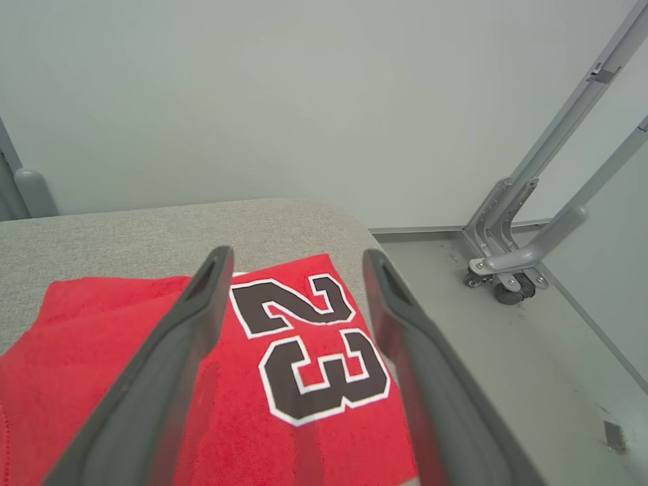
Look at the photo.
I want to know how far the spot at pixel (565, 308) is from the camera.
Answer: Estimated at 31.7 in.
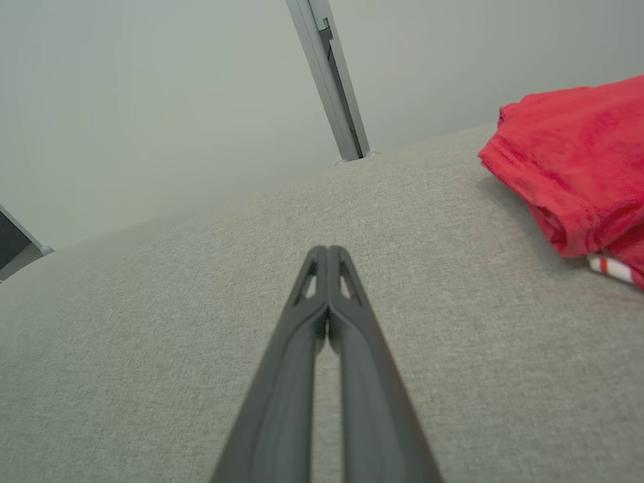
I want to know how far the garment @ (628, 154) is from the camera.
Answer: Estimated at 6.5 in.
